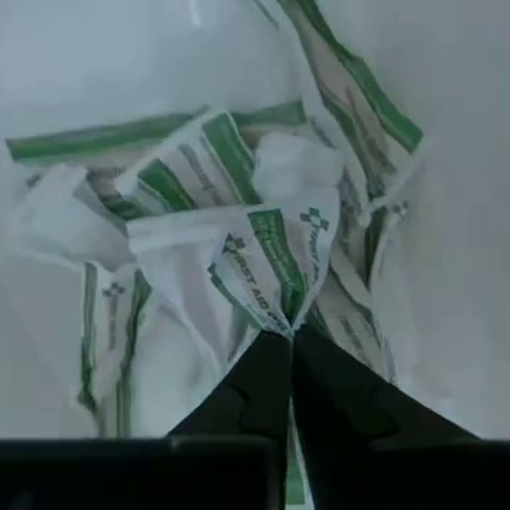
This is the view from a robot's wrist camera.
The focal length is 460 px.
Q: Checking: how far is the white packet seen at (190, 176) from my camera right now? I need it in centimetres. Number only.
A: 11.6
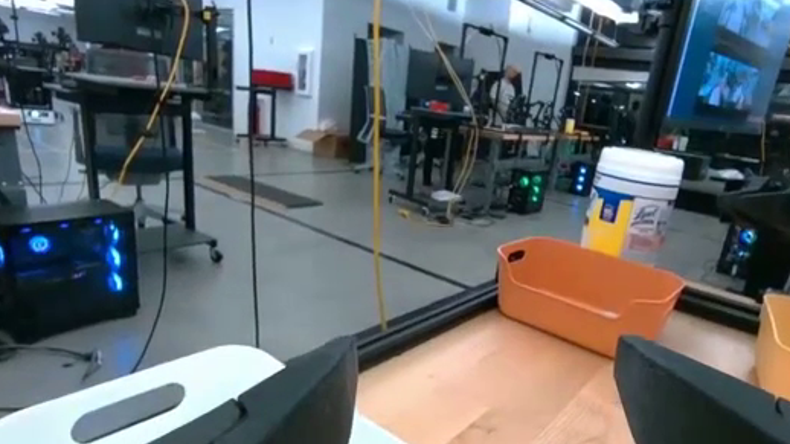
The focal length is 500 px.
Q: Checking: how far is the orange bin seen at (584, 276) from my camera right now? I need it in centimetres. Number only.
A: 66.2
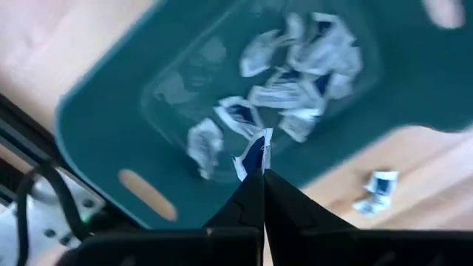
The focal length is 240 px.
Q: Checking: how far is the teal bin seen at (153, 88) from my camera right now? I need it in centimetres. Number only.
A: 18.6
